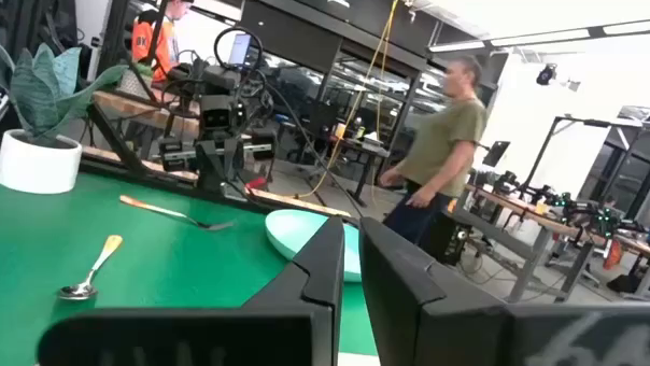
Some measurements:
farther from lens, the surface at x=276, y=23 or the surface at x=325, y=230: the surface at x=276, y=23
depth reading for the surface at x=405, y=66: 14.2 feet
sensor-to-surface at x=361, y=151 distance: 13.7 feet
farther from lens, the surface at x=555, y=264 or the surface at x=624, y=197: the surface at x=624, y=197
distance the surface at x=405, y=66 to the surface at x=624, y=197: 9.5 feet
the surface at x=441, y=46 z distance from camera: 14.4 feet
